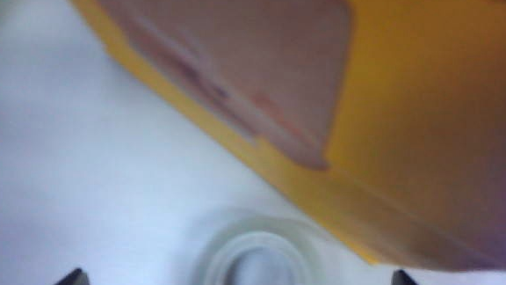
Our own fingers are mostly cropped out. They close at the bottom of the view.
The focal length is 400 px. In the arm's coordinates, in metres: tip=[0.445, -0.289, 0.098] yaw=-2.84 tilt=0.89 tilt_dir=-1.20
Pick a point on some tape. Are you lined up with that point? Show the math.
Tape: pixel (251, 281)
Going straight down, the gripper lands at: (265, 275)
Offset right in the picture ~ -0.006 m
Offset up in the picture ~ -0.002 m
Picture right, in the arm's axes = (cos(yaw), sin(yaw)) = (cos(-2.84), sin(-2.84)) = (-0.955, -0.297)
Picture up, in the arm's axes = (-sin(yaw), cos(yaw)) = (0.297, -0.955)
Move = offset right * picture right + offset up * picture up = -0.006 * (-0.955, -0.297) + (-0.002) * (0.297, -0.955) = (0.005, 0.004) m
New position = tip + move = (0.445, -0.289) + (0.005, 0.004) = (0.450, -0.285) m
Distance to move = sqrt(0.005**2 + 0.004**2) = 0.006 m
Lined up (within 0.02 m)? 0.006 < 0.02, so yes
